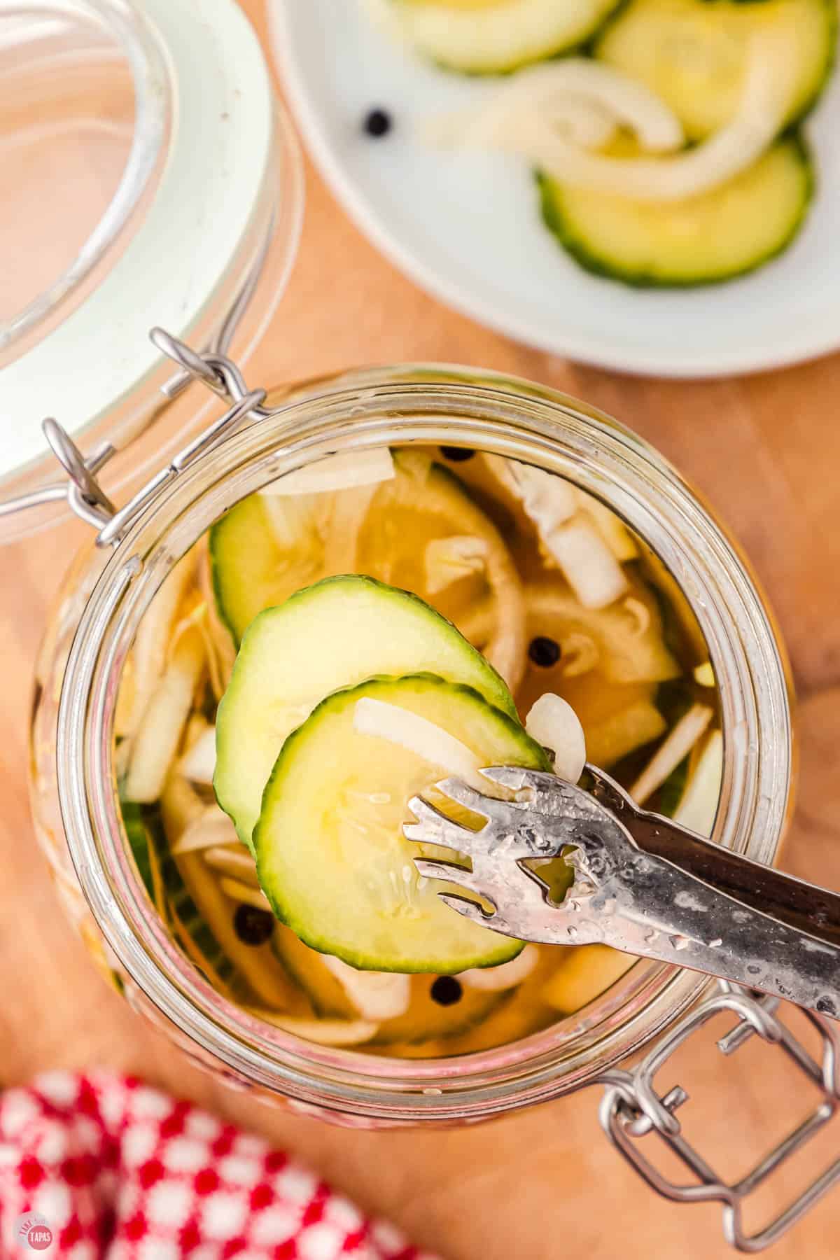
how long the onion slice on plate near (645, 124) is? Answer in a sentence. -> Tip to tip, the onion slice on plate near (645, 124) measures about 0.065 metres.
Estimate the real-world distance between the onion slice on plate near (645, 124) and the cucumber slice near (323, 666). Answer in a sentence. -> In the real scene, the onion slice on plate near (645, 124) and the cucumber slice near (323, 666) are separated by 0.152 metres, point to point.
